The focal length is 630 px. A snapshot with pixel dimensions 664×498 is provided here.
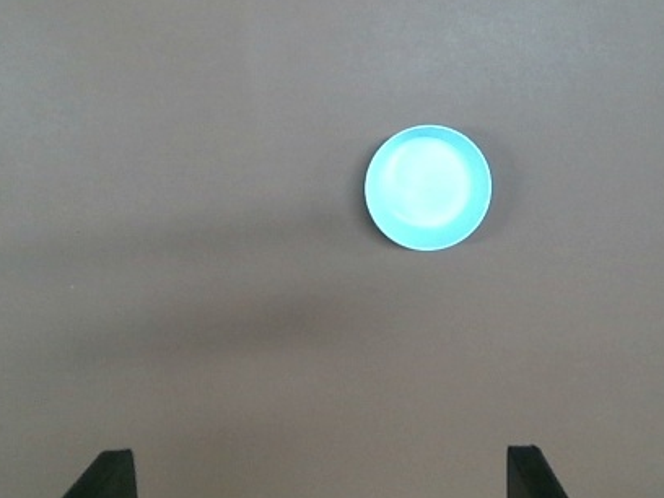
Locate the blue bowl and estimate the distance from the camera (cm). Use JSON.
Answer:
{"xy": [427, 191], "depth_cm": 62.6}

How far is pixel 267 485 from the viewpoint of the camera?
72.0cm

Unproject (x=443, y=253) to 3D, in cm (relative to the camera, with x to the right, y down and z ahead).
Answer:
(11.5, 0.4, 64.6)

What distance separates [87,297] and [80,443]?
17.3 cm

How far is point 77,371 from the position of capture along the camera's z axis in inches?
27.86

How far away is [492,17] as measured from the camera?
1.940ft

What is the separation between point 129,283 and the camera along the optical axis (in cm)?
68.1

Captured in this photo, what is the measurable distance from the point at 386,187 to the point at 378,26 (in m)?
0.16

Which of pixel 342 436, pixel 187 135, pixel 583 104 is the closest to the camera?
pixel 583 104

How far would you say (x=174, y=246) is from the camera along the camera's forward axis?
668mm

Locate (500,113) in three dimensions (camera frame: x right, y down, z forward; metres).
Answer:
(0.167, -0.134, 0.611)

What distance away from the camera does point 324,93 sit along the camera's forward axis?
2.037 ft

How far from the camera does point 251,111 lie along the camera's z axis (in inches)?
24.81

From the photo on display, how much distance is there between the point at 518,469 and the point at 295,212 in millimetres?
522

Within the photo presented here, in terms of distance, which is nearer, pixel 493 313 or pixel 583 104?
pixel 583 104

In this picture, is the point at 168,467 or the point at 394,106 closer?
the point at 394,106

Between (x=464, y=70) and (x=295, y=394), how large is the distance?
38.3cm

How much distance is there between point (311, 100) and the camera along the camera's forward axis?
2.044 ft
